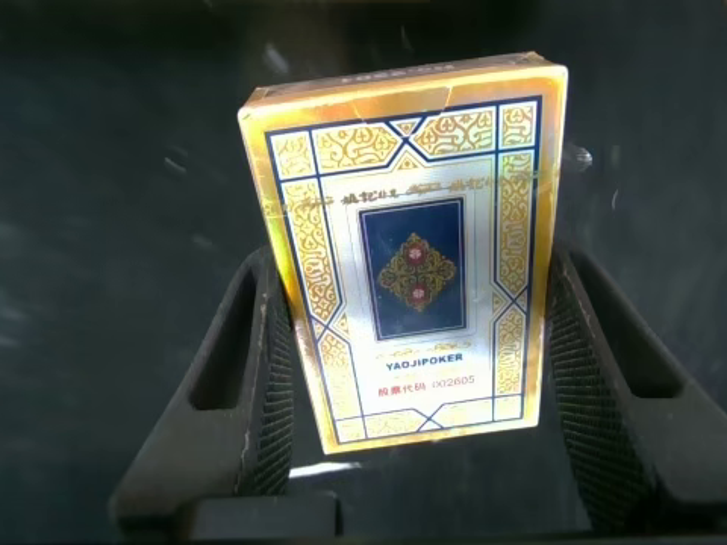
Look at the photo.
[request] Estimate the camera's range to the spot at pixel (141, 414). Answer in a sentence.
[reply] The range from the camera to the spot at pixel (141, 414) is 8.8 in.
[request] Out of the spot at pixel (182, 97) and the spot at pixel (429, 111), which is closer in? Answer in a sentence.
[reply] Of the spot at pixel (182, 97) and the spot at pixel (429, 111), the lower depth value goes to the spot at pixel (429, 111).
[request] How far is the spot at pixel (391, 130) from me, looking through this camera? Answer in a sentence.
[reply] From the viewpoint of this photo, the spot at pixel (391, 130) is 3.3 in away.
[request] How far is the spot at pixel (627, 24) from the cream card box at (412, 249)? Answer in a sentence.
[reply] The cream card box at (412, 249) lies at a distance from the spot at pixel (627, 24) of about 7.4 in.
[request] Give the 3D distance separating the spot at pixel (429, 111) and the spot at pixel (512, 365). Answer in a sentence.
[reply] The 3D distance between the spot at pixel (429, 111) and the spot at pixel (512, 365) comes to 2.5 in.
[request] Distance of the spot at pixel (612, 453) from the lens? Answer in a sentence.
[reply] Along the camera's viewing axis, the spot at pixel (612, 453) is 2.8 in out.
